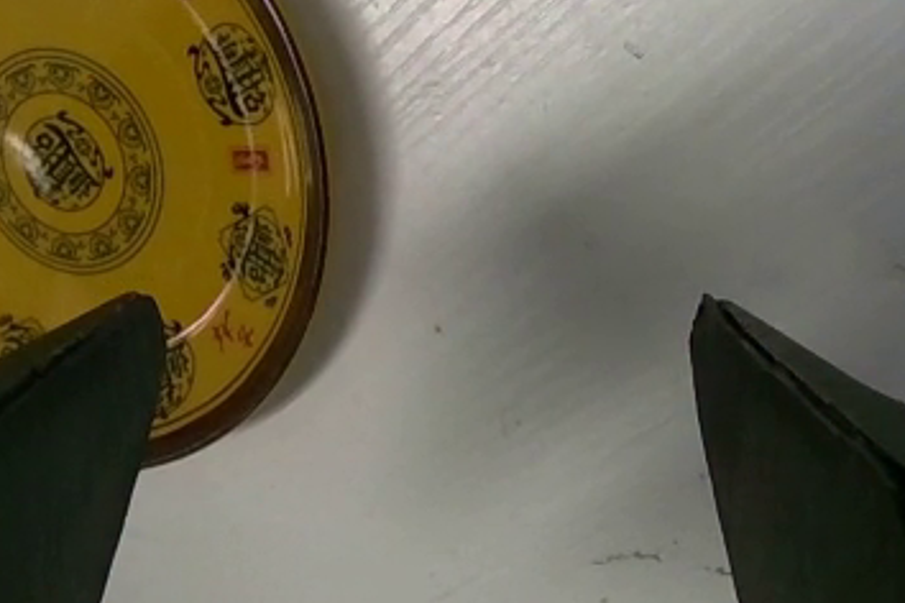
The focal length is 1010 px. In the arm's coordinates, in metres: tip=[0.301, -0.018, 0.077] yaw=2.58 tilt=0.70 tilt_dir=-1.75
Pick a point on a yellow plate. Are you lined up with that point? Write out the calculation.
Yellow plate: at (39, 106)
Going straight down, the gripper lands at: (534, 219)
Error right in the picture ≈ -0.120 m
Error up in the picture ≈ 0.018 m
Picture right, in the arm's axes = (cos(yaw), sin(yaw)) = (cos(2.58), sin(2.58)) = (-0.846, 0.533)
Picture up, in the arm's axes = (-sin(yaw), cos(yaw)) = (-0.533, -0.846)
Move = error right × picture right + error up × picture up = -0.120 × (-0.846, 0.533) + 0.018 × (-0.533, -0.846) = (0.092, -0.079) m
New position = tip + move = (0.301, -0.018) + (0.092, -0.079) = (0.393, -0.097) m
Length of the move = √(0.092² + (-0.079)²) = 0.121 m
Lined up (within 0.02 m)? 0.121 ≥ 0.02, so no
